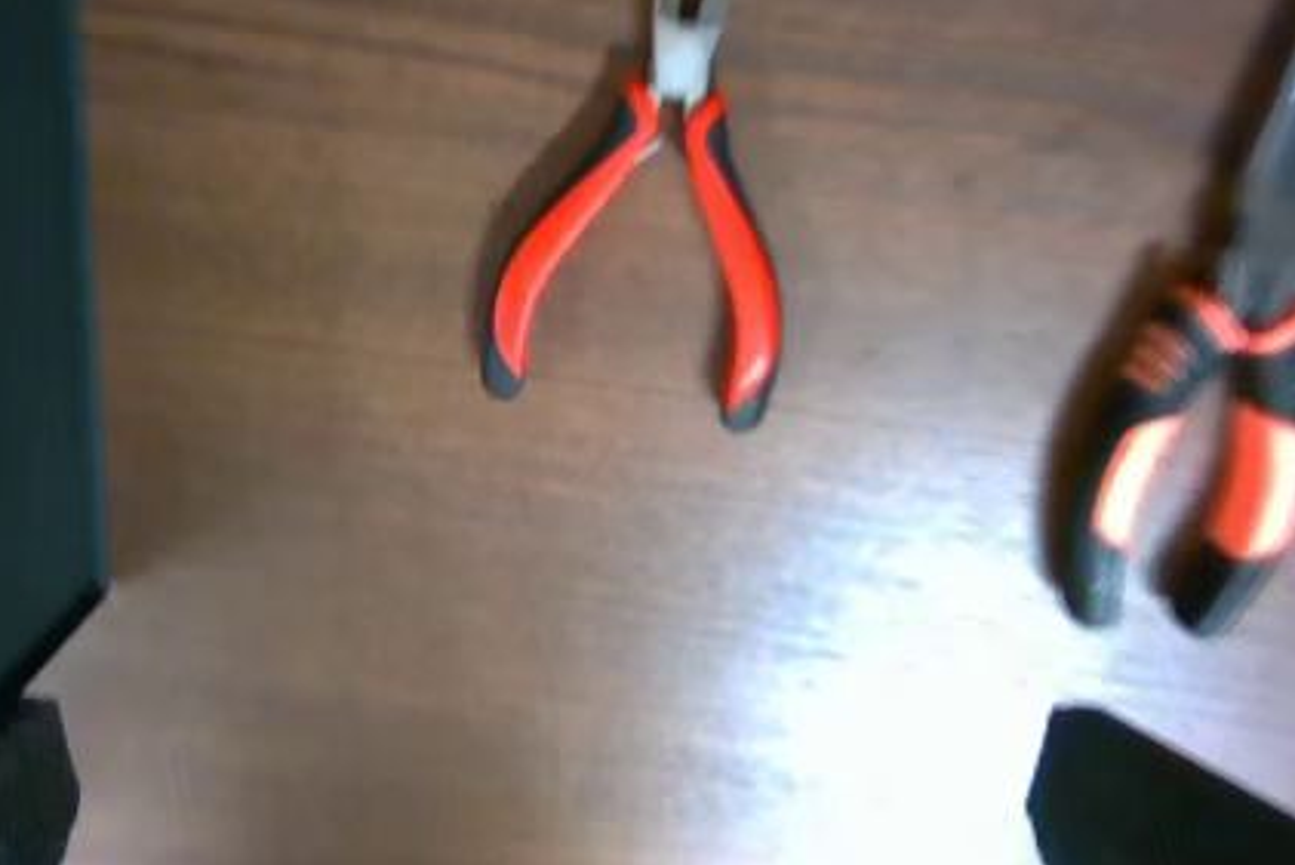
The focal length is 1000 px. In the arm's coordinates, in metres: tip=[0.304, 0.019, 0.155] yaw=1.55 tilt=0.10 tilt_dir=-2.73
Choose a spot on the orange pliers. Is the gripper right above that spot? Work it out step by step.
Orange pliers: at (687, 35)
Going straight down, the gripper lands at: (583, 307)
Offset right in the picture ≈ 0.022 m
Offset up in the picture ≈ 0.065 m
Picture right, in the arm's axes = (cos(yaw), sin(yaw)) = (cos(1.55), sin(1.55)) = (0.021, 1.000)
Picture up, in the arm's axes = (-sin(yaw), cos(yaw)) = (-1.000, 0.021)
Move = offset right × picture right + offset up × picture up = 0.022 × (0.021, 1.000) + 0.065 × (-1.000, 0.021) = (-0.065, 0.023) m
Target = tip + move = (0.304, 0.019) + (-0.065, 0.023) = (0.239, 0.042) m
Length of the move = √((-0.065)² + 0.023²) = 0.069 m
Lined up (within 0.02 m)? 0.069 ≥ 0.02, so no
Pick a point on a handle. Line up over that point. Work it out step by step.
Handle: at (705, 140)
Going straight down, the gripper lands at: (583, 307)
Offset right in the picture ≈ 0.027 m
Offset up in the picture ≈ 0.043 m
Picture right, in the arm's axes = (cos(yaw), sin(yaw)) = (cos(1.55), sin(1.55)) = (0.021, 1.000)
Picture up, in the arm's axes = (-sin(yaw), cos(yaw)) = (-1.000, 0.021)
Move = offset right × picture right + offset up × picture up = 0.027 × (0.021, 1.000) + 0.043 × (-1.000, 0.021) = (-0.042, 0.028) m
Target = tip + move = (0.304, 0.019) + (-0.042, 0.028) = (0.262, 0.047) m
Length of the move = √((-0.042)² + 0.028²) = 0.050 m
Lined up before moving (within 0.02 m)? 0.050 ≥ 0.02, so no
